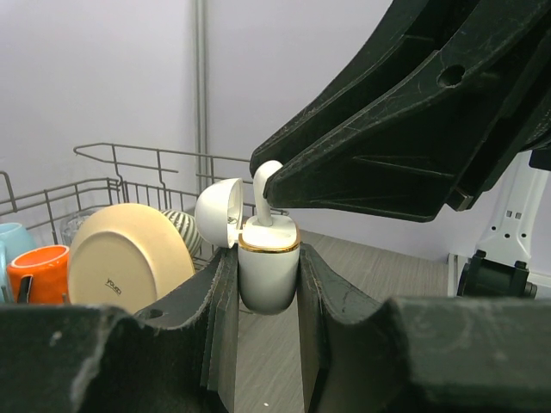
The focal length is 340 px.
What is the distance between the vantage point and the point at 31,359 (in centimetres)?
3.1

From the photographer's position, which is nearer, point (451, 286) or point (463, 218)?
point (451, 286)

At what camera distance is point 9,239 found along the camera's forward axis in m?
0.48

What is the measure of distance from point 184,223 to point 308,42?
1.784ft

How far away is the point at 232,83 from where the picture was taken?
93.9 centimetres

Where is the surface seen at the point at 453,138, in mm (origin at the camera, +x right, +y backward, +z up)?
(73, -138, 29)

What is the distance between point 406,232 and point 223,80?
642mm

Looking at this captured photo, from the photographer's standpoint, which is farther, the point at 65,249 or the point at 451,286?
the point at 451,286

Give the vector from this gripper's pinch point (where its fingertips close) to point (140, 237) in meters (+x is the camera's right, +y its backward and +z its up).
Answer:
(-0.142, -0.213, -0.012)

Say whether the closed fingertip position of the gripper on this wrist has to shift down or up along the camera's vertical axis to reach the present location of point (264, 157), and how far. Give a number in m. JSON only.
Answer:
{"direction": "up", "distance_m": 0.040}

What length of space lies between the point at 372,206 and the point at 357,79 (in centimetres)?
5.4

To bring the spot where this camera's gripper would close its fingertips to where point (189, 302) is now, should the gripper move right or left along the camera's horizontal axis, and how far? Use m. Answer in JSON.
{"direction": "left", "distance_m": 0.018}

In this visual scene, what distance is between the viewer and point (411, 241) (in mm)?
830

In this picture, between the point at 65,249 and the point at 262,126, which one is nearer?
the point at 65,249

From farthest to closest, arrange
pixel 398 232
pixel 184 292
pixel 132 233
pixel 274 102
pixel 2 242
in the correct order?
pixel 274 102
pixel 398 232
pixel 2 242
pixel 132 233
pixel 184 292

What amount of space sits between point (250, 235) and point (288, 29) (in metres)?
0.84

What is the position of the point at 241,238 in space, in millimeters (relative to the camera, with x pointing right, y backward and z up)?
(-12, -121, -11)

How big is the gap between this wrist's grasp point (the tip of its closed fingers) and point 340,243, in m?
0.71

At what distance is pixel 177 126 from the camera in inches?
36.61

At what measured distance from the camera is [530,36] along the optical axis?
11.1 centimetres

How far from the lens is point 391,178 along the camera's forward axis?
14.7 cm

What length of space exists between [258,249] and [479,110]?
99mm

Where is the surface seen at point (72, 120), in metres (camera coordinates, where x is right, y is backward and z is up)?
(-0.405, -0.666, 0.174)

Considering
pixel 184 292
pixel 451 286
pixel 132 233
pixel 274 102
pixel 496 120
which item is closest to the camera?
pixel 184 292

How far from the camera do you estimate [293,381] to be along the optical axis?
1.430ft

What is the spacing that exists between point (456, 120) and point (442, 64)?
0.03 m

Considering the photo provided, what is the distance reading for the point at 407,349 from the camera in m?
0.03
